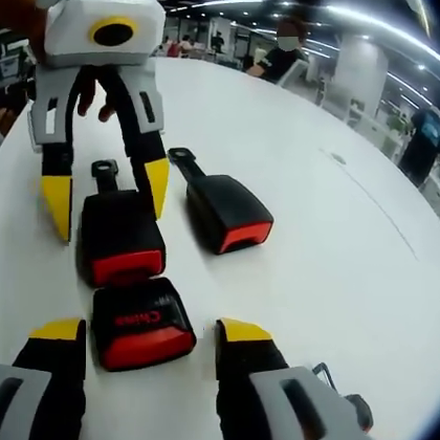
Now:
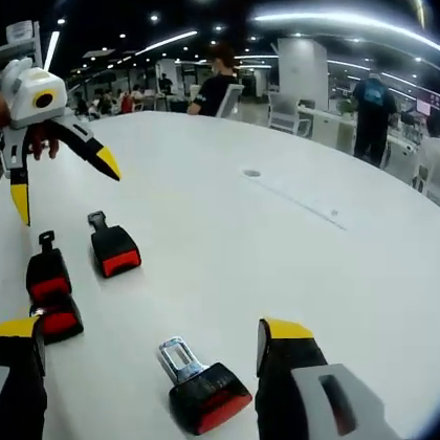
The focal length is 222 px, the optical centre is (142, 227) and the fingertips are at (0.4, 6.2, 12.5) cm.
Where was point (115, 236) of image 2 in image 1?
[235, 193]
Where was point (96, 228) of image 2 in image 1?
[193, 173]
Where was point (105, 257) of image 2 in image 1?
[231, 225]
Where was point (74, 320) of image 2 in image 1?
[181, 332]
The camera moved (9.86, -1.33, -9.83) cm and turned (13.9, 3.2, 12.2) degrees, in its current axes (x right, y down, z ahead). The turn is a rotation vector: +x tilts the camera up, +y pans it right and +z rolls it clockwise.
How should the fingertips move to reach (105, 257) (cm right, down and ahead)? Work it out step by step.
Match in image 1: (231, 225)
Lens distortion: small
Without the rotation = (231, 225) rotated by (-13.9, -3.2, -12.2) degrees = (222, 261)
Shift in x = 222 - 105 = 117 px
Pixels from centre = 222 - 142 = 80 px
Depth = (focal length × move right - pixels from centre × move ahead) / shift = (222 × 9.86 - 80 × (-9.83)) / 117 = (2188.92 - (-786.4)) / 117 = 2975.32 / 117 = 25.4 cm
Right of the camera = (x - centre x) × depth / focal length = (105 - 142) × 25.4 / 222 = -4.2 cm
Down from the camera = (y - centre y) × depth / focal length = (257 - 227) × 25.4 / 222 = 3.4 cm
Offset = (right, down, depth) - fingertips = (-4.2, 3.4, 25.4) - (0.4, 6.2, 12.5) = (-4.6, -2.8, 12.9) cm
Is that point where the fingertips would close? no
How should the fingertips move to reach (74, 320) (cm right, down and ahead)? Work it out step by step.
Match in image 1: (181, 332)
Lens distortion: too large to triangulate
Depth ≈ 19.0 cm
Right of the camera ≈ -6.4 cm
Down from the camera ≈ 8.8 cm
Offset = (right, down, depth) - fingertips = (-6.4, 8.8, 19.0) - (0.4, 6.2, 12.5) = (-6.8, 2.6, 6.5) cm
Is that point where the fingertips would close? no
